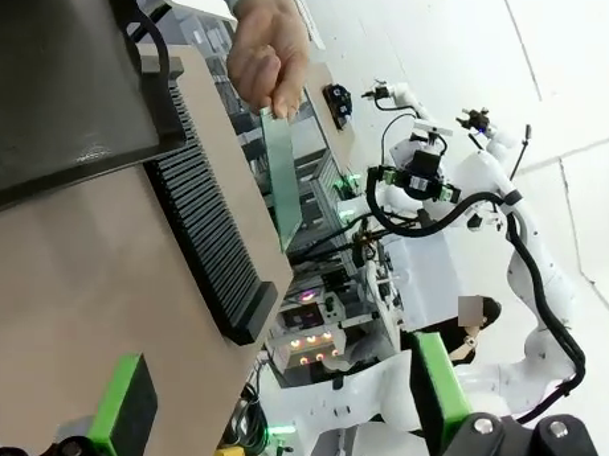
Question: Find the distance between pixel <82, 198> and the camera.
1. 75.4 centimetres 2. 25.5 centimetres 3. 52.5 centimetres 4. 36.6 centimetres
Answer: 3. 52.5 centimetres

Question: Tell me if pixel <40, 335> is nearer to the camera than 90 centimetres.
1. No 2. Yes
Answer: 2. Yes

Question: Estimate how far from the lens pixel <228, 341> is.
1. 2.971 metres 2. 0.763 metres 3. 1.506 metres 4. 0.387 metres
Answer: 2. 0.763 metres

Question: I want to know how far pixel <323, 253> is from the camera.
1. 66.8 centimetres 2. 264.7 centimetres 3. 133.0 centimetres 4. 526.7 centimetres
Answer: 2. 264.7 centimetres

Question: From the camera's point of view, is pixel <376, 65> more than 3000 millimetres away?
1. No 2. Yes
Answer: 2. Yes

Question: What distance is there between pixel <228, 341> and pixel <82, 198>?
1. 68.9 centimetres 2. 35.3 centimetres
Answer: 2. 35.3 centimetres

